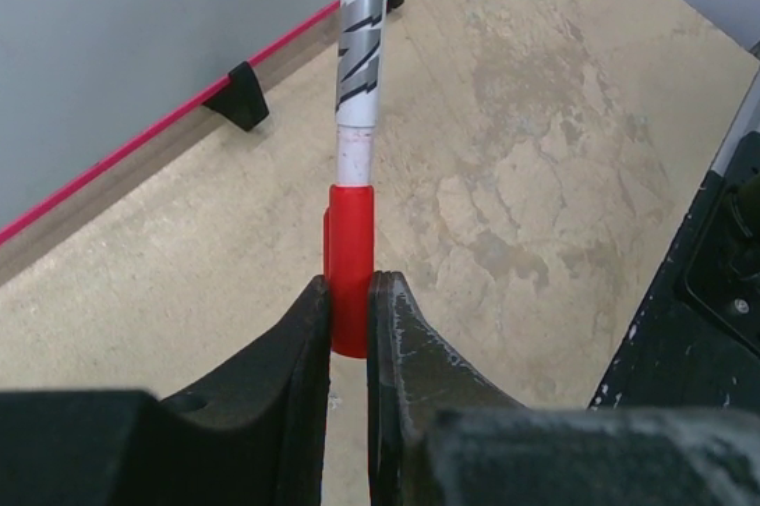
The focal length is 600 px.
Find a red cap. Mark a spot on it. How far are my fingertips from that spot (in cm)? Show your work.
Where the fingertips would meet: at (360, 283), depth ≈ 14.8 cm
Red cap: at (347, 222), depth ≈ 13.8 cm
Forward = object depth − fingertip depth = 13.8 − 14.8 = -1.0 cm
Right of the fingertips ≈ -0.2 cm
Down from the fingertips ≈ -1.6 cm
Straight-line distance = √(forward² + right² + down²) = √((-1.0)² + (-0.2)² + (-1.6)²) = 1.9 cm
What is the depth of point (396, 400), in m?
0.079
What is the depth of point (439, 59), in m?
0.403
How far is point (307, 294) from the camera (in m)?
0.134
